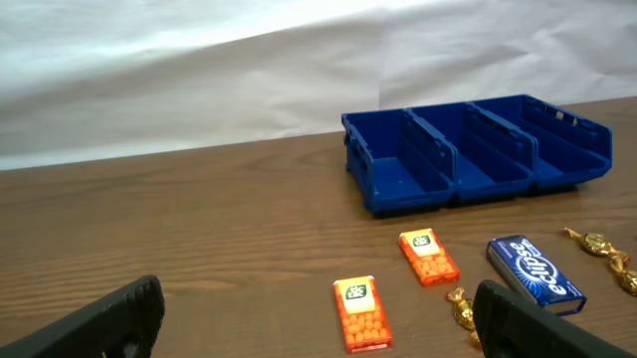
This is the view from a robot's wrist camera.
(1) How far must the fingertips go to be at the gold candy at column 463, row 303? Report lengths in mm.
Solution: ~232 mm
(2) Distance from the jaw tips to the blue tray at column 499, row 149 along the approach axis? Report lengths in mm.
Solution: ~344 mm
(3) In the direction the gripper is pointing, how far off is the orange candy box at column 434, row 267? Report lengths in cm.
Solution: ~17.7 cm
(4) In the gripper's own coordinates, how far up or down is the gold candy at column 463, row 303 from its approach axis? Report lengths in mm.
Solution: 144 mm down
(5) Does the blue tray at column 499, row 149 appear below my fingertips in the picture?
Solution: no
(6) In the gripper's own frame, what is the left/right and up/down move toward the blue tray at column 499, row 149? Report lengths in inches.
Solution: 9.0 in right / 3.2 in down
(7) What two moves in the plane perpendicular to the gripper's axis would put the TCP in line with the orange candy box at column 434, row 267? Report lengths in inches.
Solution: 4.2 in right / 5.5 in down
